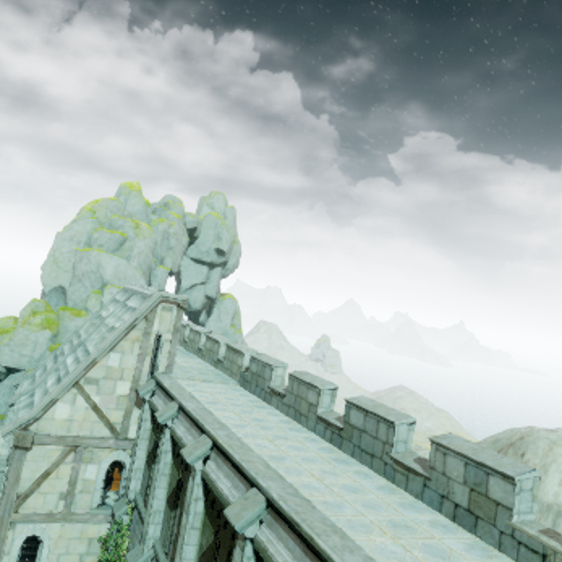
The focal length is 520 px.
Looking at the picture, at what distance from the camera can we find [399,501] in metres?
12.4

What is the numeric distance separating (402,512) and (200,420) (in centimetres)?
634

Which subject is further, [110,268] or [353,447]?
[110,268]

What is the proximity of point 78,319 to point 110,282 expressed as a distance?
334 cm

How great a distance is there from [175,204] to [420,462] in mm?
40144

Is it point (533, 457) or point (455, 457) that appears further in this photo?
point (533, 457)

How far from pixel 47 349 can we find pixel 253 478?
26.3m

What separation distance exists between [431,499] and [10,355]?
2972 centimetres

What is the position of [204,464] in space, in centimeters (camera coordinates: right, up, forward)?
(-210, -483, 1463)

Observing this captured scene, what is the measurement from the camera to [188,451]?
14738 millimetres

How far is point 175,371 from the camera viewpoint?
23230mm

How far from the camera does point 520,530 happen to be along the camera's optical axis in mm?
10324

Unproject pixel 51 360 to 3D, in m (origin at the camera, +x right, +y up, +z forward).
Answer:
(-12.04, -4.04, 27.17)

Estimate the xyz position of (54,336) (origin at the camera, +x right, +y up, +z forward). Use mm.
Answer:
(-15070, -3533, 34285)

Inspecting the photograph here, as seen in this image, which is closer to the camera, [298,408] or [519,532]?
[519,532]

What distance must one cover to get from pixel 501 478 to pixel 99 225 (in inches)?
1343

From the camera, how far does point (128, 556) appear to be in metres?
18.1

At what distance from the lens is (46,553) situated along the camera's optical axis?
20.7 meters

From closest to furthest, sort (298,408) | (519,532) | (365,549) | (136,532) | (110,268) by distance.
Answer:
(365,549) → (519,532) → (298,408) → (136,532) → (110,268)

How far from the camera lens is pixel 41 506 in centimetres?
2056

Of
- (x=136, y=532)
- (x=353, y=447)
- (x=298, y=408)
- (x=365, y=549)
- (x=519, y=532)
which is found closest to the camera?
(x=365, y=549)

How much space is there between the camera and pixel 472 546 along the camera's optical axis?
10.6 meters

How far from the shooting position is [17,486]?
20.1 m
